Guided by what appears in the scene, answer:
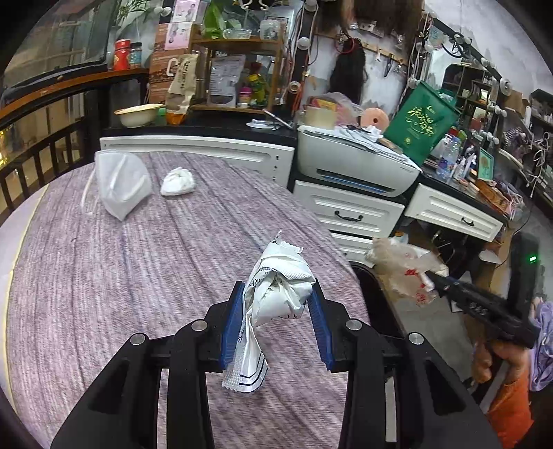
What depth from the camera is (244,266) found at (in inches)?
9.56

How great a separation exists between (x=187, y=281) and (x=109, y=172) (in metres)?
0.184

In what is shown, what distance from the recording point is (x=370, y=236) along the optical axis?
2.606 feet

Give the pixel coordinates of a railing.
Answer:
[35, 152]

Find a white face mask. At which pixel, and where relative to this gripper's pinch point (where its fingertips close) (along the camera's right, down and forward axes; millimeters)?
[121, 183], offset (-217, -102, 102)

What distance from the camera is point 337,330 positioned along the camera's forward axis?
0.075m

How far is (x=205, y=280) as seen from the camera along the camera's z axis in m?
0.218

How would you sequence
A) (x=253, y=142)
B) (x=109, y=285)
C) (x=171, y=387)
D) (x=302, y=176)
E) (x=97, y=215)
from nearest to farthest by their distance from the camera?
(x=171, y=387), (x=109, y=285), (x=97, y=215), (x=253, y=142), (x=302, y=176)

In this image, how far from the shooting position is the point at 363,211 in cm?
72.7

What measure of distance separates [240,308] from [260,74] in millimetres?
919

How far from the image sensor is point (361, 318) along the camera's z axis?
0.207m

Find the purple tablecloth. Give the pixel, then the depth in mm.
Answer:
(138,269), 207 mm

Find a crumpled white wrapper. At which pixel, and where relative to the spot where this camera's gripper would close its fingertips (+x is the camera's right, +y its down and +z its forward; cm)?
(277, 294), offset (0.0, -0.4, -2.7)

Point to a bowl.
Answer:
(137, 116)

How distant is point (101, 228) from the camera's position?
240 millimetres

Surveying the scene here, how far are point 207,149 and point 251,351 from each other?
637mm

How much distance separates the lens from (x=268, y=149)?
605mm

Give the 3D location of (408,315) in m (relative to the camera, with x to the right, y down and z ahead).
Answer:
(0.777, 0.497, 1.011)

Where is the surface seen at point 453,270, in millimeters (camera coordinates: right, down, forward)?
(1150, 252, 1011)

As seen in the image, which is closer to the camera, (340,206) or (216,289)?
(216,289)

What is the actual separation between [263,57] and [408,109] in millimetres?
606

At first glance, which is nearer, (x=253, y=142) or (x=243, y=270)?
(x=243, y=270)

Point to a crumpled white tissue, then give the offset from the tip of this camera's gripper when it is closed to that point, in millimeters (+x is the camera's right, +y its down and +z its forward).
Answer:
[178,181], offset (-168, -120, 198)
